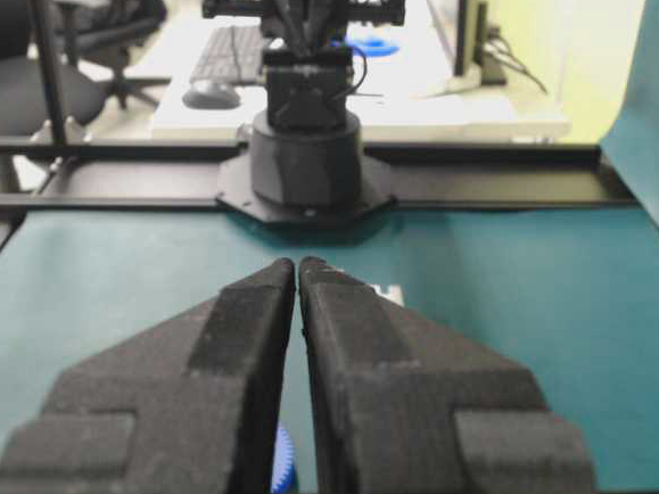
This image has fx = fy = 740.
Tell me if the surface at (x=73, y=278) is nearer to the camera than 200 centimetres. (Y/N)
Y
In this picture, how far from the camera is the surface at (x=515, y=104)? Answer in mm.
The camera is 1179 millimetres from the surface at (x=515, y=104).
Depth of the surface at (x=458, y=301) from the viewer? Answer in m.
Around 0.654 metres.
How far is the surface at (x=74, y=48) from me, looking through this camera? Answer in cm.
Close to 229.7 centimetres.
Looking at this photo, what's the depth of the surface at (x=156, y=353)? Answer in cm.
Close to 7.5 centimetres.
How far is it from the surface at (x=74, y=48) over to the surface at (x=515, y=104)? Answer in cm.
Approximately 160.9 centimetres.
